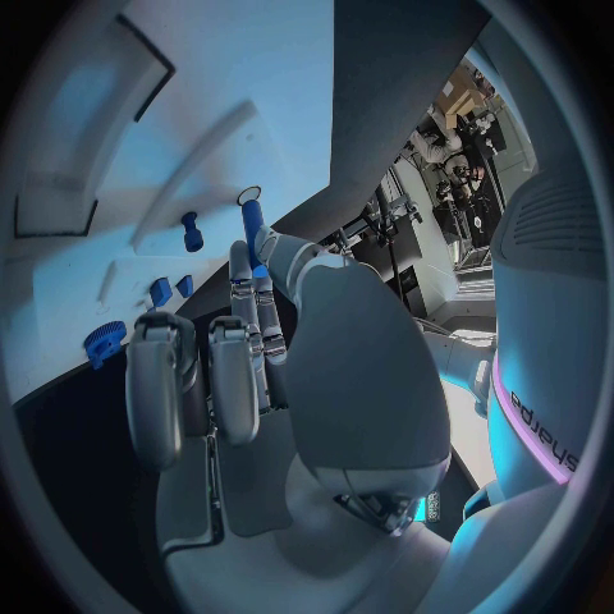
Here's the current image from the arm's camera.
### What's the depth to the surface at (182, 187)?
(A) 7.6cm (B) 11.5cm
(A)

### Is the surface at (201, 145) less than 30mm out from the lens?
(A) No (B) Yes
(A)

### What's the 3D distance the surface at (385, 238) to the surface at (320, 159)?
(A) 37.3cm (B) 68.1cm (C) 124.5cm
(B)

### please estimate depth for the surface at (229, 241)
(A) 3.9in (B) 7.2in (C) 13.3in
(B)

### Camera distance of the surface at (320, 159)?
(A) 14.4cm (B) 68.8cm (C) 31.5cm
(A)

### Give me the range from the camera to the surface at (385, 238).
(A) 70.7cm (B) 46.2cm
(A)

